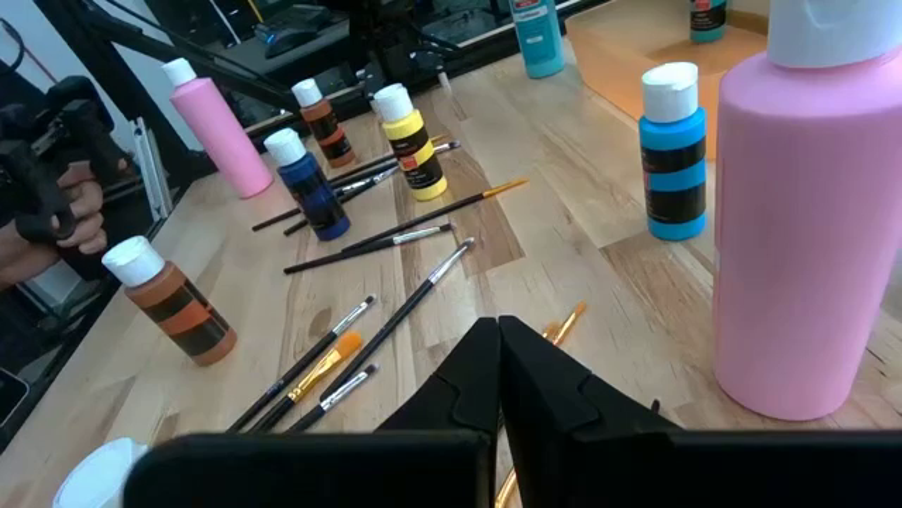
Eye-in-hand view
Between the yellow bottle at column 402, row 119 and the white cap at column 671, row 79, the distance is 8.1in.
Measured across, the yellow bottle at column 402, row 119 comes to 1.2in.
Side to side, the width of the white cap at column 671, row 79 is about 1.0in.
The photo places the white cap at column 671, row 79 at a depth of 9.0in.
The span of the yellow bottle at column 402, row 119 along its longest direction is 3.9in.
